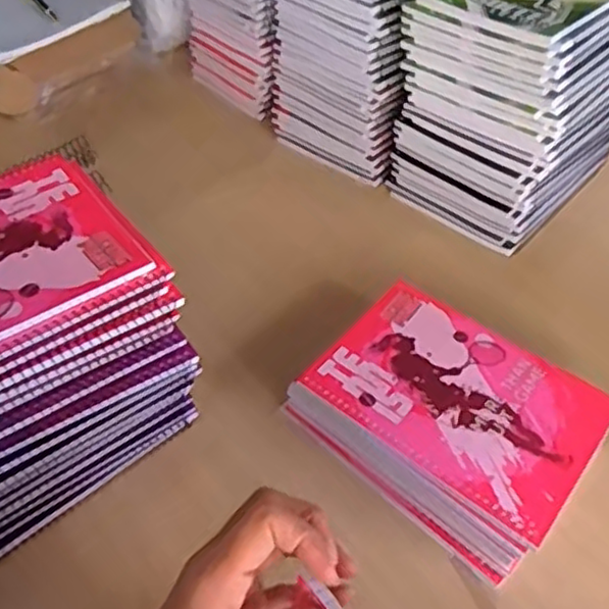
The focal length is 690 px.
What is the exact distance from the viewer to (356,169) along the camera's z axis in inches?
31.91

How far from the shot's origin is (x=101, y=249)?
44.6 centimetres

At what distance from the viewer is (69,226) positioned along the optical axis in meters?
0.460

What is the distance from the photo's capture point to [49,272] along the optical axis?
0.429 meters

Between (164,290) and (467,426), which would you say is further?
(467,426)

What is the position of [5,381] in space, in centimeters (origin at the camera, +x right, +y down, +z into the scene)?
(-18.0, 4.6, 40.8)

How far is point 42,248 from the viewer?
1.458ft

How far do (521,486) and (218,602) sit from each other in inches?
10.09

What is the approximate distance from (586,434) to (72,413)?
0.363 meters

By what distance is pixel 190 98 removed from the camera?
0.947 m

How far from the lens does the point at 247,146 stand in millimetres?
859

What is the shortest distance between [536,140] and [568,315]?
17.6 cm

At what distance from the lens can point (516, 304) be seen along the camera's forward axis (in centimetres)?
70.3

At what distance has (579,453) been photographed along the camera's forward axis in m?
0.512

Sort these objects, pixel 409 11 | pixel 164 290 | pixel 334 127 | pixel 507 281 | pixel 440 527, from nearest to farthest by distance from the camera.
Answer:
pixel 164 290 → pixel 440 527 → pixel 409 11 → pixel 507 281 → pixel 334 127

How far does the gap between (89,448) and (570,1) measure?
1.790ft

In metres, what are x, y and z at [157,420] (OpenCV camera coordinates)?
(-0.111, 0.087, 0.519)

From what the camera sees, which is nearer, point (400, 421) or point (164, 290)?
point (164, 290)

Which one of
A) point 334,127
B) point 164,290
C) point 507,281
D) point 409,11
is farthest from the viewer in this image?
point 334,127

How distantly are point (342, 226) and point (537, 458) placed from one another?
349 mm

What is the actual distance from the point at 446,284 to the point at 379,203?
0.419ft

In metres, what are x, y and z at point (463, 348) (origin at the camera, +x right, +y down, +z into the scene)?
(0.129, 0.034, 0.576)
